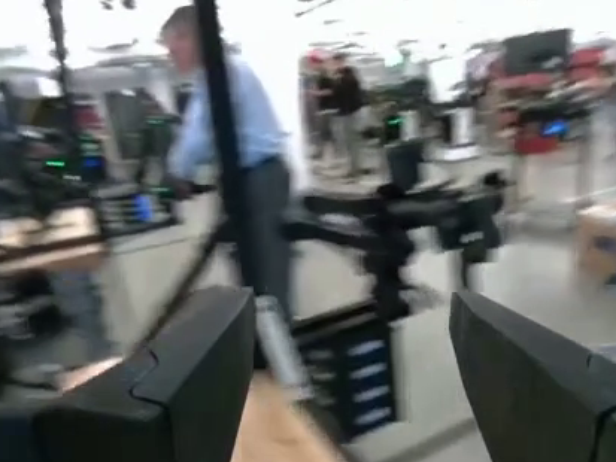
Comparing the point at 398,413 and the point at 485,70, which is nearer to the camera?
the point at 398,413

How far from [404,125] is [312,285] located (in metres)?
2.50

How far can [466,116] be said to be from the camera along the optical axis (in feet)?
15.33

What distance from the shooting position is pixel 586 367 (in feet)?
0.22

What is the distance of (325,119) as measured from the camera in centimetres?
479.9

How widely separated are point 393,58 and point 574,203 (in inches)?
88.00

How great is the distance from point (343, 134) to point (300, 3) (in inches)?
51.19

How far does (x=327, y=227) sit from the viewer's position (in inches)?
35.37

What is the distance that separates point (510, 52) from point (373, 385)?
3.70m

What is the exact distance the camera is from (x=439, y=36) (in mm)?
4650

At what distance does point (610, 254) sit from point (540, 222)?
3.884 ft

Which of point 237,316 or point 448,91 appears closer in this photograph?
point 237,316

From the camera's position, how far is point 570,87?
3.64 metres

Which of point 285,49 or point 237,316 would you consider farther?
point 285,49

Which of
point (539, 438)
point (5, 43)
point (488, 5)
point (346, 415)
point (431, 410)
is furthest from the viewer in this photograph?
point (488, 5)

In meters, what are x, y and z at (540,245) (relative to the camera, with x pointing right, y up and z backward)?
(1.656, -0.101, -3.394)

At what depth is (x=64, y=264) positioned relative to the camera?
1.62 meters

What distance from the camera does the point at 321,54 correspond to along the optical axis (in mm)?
4702

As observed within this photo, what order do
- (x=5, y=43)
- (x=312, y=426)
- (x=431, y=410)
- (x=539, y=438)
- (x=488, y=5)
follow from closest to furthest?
(x=539, y=438)
(x=312, y=426)
(x=431, y=410)
(x=5, y=43)
(x=488, y=5)

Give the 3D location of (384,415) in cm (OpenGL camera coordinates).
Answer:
(13.0, -31.6, -82.4)

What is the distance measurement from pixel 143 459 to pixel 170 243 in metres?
4.22

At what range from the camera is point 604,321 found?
2.29 metres

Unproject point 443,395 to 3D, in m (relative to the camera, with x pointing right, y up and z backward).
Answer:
(0.543, -0.659, -1.916)
